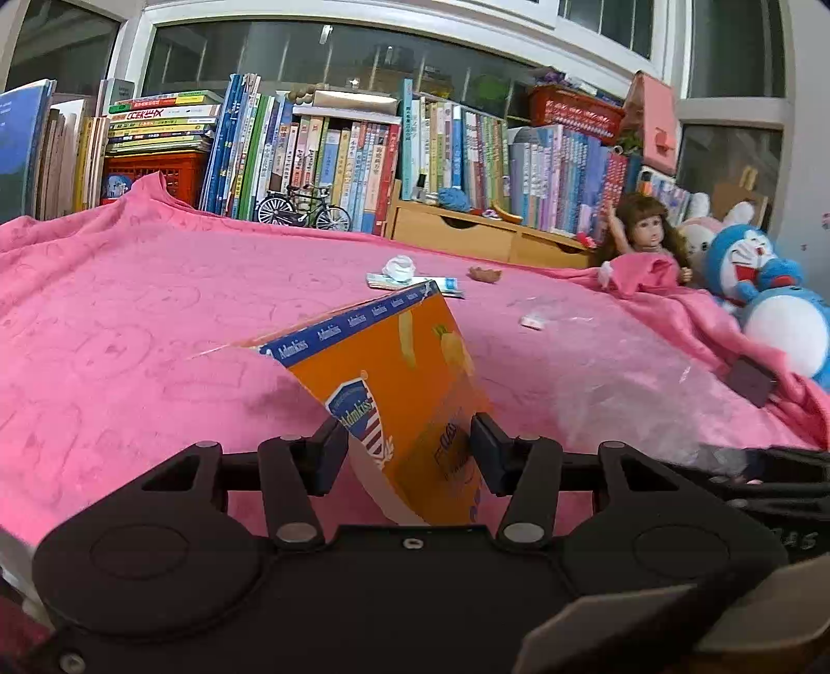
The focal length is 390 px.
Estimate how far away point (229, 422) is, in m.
0.194
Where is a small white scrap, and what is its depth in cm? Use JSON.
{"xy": [531, 322], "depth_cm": 43.4}
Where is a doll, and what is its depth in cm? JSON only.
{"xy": [649, 234], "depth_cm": 63.7}
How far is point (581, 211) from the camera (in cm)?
77.2
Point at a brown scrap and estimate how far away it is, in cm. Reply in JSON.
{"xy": [485, 275], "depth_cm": 58.2}
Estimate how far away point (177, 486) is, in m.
0.073
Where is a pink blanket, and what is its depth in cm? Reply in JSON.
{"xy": [129, 331], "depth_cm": 24.8}
